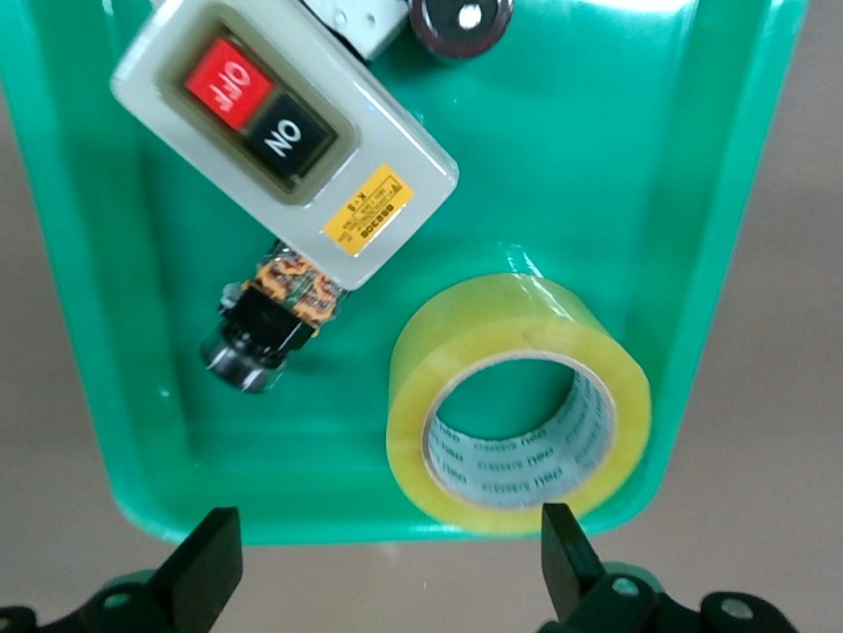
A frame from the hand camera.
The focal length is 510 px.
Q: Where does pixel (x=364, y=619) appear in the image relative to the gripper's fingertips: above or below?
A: Pixel (x=364, y=619) appears below the gripper's fingertips in the image.
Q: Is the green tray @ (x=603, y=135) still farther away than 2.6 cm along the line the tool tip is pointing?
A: yep
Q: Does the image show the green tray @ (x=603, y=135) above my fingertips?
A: Yep.
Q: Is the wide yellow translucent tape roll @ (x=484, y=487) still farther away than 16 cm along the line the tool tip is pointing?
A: nope
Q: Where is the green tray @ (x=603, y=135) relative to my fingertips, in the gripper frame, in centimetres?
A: The fingertips will meet the green tray @ (x=603, y=135) after a gripper-frame move of 8.3 cm to the right, 13.4 cm up and 5.4 cm forward.
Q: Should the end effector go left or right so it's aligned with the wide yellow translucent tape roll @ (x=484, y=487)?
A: I'd say right.
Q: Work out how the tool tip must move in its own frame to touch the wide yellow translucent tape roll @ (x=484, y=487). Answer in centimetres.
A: In the gripper's frame, the offset from the fingertips to the wide yellow translucent tape roll @ (x=484, y=487) is 3.8 cm to the right, 2.2 cm down and 7.4 cm forward.
